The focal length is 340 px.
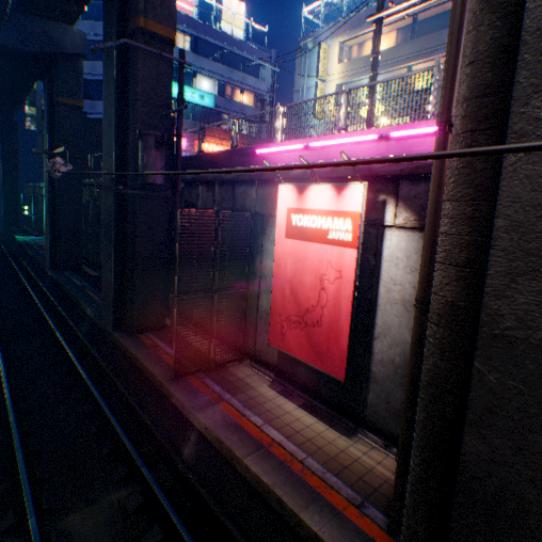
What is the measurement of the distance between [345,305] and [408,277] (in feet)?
4.73

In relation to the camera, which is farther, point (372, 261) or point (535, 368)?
point (372, 261)

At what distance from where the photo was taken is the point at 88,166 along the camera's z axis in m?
9.82

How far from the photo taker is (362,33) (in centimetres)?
2241

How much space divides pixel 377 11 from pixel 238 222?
6.75 metres

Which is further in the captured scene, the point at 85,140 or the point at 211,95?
the point at 211,95

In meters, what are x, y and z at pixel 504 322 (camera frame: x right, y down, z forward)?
(2.38, 0.52, 3.46)

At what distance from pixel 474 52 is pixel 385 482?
7206mm

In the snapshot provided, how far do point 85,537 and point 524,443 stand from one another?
752 cm

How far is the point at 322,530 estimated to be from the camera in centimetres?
569

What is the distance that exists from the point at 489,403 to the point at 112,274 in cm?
1281

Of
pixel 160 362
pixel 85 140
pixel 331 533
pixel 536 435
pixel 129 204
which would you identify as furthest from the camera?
pixel 85 140

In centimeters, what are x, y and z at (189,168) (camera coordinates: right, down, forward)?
(-347, -443, 1447)

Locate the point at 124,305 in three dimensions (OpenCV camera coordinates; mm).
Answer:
(-5705, 1312, 13568)

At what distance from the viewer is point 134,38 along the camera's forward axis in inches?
451

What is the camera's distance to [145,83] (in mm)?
11793

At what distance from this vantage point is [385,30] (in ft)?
71.4

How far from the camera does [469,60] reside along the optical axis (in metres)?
3.83

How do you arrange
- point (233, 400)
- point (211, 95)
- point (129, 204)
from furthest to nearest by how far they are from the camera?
point (211, 95), point (129, 204), point (233, 400)

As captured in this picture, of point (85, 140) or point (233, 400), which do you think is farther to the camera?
point (85, 140)

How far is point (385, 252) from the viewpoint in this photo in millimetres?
7386

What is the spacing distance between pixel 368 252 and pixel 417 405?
147 inches

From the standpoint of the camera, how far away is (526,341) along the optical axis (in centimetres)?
332
